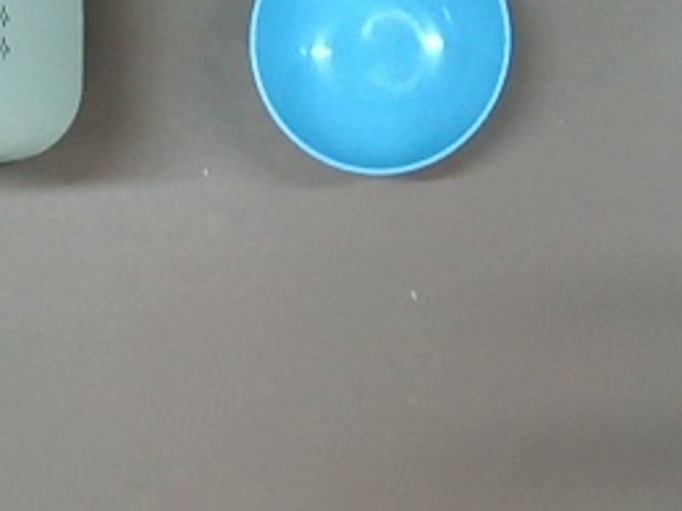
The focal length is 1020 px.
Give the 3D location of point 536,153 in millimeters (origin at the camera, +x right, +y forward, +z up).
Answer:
(111, 586, 57)

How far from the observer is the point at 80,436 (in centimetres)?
60.2

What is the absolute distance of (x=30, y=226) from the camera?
596mm

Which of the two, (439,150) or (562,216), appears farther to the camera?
(562,216)

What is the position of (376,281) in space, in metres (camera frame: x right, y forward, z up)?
(0.021, 0.592, -0.016)

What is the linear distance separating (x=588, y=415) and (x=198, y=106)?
28.9 cm

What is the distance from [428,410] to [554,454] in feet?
0.262

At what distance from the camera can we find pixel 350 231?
592 millimetres

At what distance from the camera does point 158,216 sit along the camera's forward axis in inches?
23.40

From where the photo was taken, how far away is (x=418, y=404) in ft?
1.951

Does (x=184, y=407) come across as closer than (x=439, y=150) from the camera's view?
No

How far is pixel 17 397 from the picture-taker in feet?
1.975

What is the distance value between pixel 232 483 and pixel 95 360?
0.109 meters

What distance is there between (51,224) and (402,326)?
21.2 cm

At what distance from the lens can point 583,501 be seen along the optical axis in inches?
23.40

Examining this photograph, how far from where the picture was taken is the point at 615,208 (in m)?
0.585

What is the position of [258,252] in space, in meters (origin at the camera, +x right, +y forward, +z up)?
(-0.048, 0.594, 0.000)

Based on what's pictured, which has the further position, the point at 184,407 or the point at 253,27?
the point at 184,407

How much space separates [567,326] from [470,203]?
9.1cm

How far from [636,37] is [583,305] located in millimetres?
152

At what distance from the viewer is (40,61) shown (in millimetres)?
504
